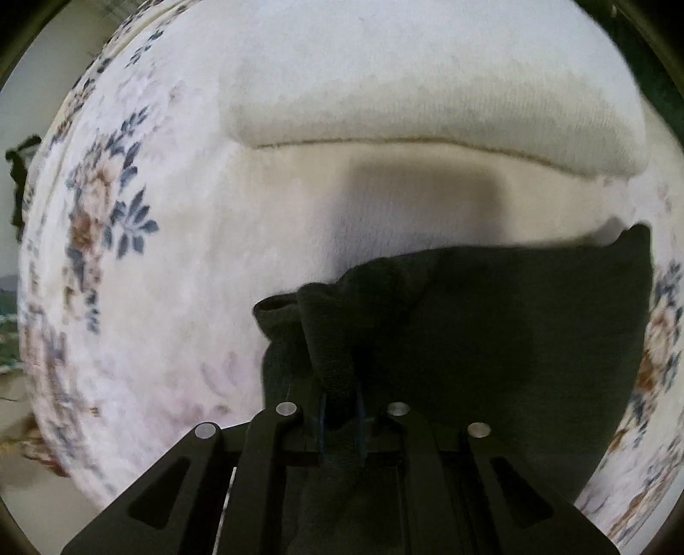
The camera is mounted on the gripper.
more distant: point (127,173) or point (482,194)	Point (127,173)
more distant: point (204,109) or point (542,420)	Point (204,109)
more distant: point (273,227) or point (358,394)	Point (273,227)
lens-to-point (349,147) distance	118mm
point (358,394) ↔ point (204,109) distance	196mm
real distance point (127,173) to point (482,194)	252mm
